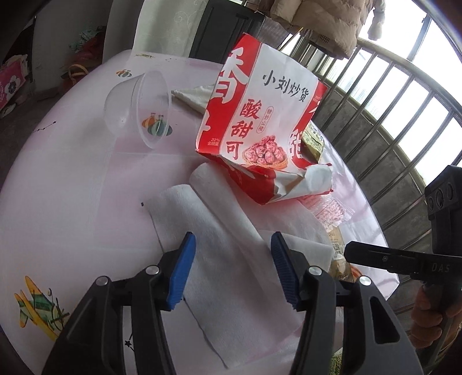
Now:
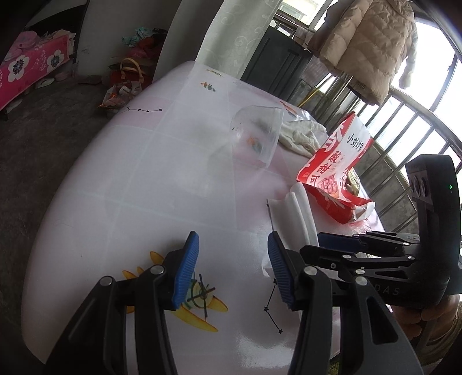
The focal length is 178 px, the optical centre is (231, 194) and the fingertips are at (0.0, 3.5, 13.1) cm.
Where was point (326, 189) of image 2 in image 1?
[262, 158]
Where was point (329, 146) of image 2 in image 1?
[228, 94]
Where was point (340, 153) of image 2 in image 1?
[260, 103]
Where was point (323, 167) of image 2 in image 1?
[238, 127]
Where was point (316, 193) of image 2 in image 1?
[224, 164]
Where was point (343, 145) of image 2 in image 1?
[258, 89]
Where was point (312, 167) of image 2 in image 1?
[216, 129]
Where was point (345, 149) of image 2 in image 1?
[266, 96]
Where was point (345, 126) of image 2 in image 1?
[246, 60]
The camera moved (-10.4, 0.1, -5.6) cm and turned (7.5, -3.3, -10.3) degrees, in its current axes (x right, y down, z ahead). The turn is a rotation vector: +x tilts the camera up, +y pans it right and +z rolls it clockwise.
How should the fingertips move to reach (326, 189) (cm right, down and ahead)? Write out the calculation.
Match in image 1: (262, 158)
Lens distortion: too large to triangulate
Depth by eye: about 26.6 cm
Right of the camera: about 15.9 cm
Down from the camera: about -0.9 cm
Offset = (right, down, depth) - fingertips = (15.9, -0.9, 26.6) - (0.0, 3.5, 13.1) = (15.9, -4.4, 13.5) cm
Between the fingers? no
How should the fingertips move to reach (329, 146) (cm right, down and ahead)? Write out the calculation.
Match in image 1: (228, 94)
Lens distortion: too large to triangulate
Depth by eye: about 19.4 cm
Right of the camera: about 12.5 cm
Down from the camera: about -6.0 cm
Offset = (right, down, depth) - fingertips = (12.5, -6.0, 19.4) - (0.0, 3.5, 13.1) = (12.5, -9.5, 6.3) cm
Between the fingers? no
